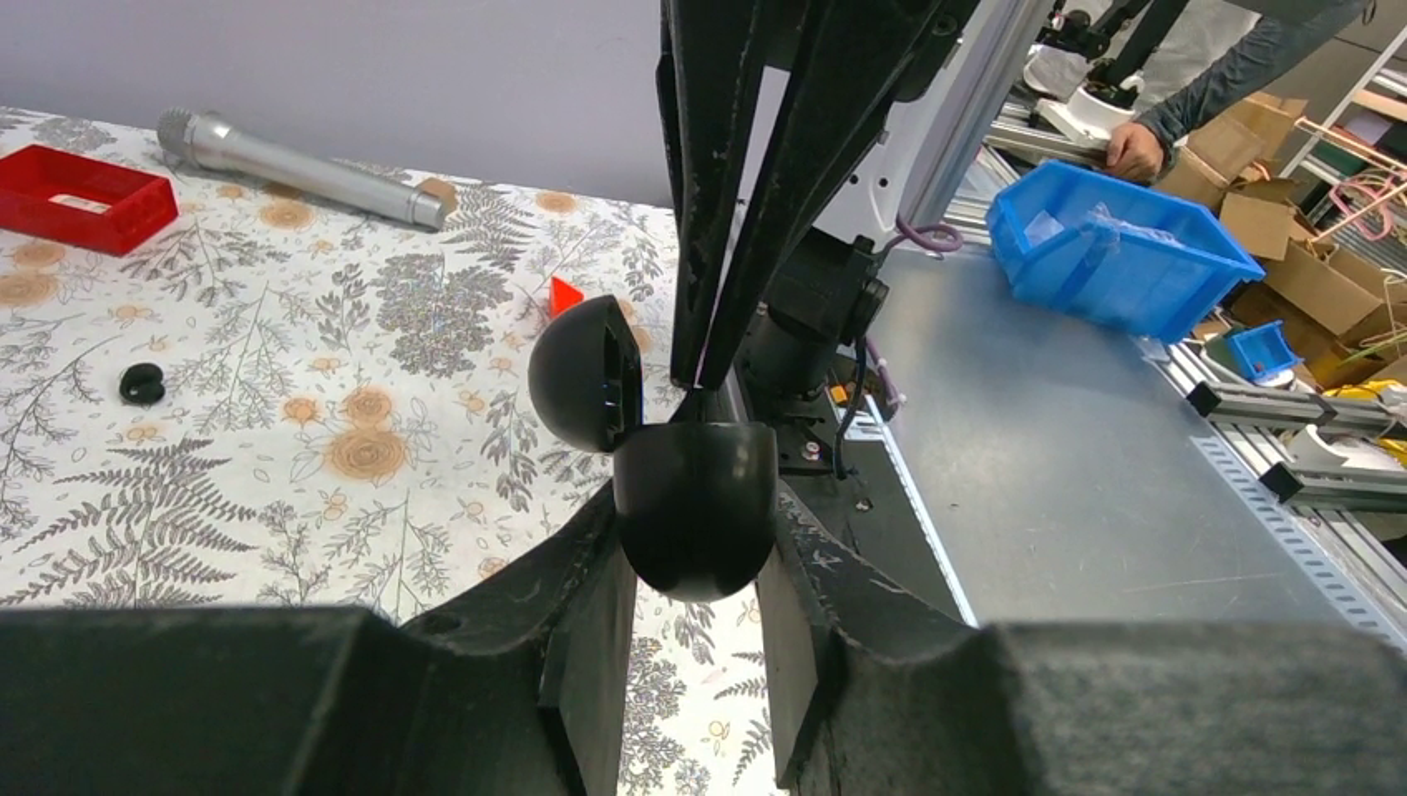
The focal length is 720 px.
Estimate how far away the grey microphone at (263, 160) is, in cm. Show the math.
Physical size ≈ 23.7 cm
Opposite edges: (159, 122), (442, 226)
Apparent size = √((442 − 159)² + (226 − 122)²) = 302 px
Distance from the camera = focal length × physical size / apparent size = 720 × 23.7 / 302 = 56.5 cm
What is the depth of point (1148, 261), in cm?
73.5
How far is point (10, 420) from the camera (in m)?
0.392
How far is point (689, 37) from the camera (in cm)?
11.2
